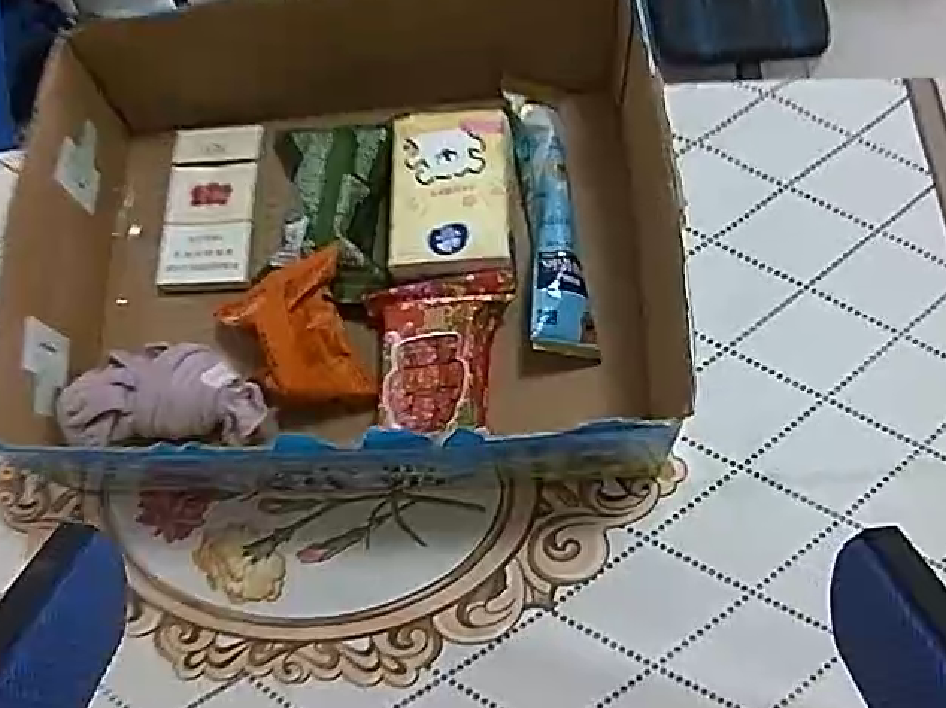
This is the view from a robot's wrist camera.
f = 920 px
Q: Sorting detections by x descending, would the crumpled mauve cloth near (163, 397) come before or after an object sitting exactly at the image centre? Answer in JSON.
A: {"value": "after"}
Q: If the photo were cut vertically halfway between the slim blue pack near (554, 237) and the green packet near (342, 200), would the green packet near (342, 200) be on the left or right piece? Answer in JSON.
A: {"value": "left"}
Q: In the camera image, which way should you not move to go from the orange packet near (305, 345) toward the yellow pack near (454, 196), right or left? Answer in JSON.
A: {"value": "left"}
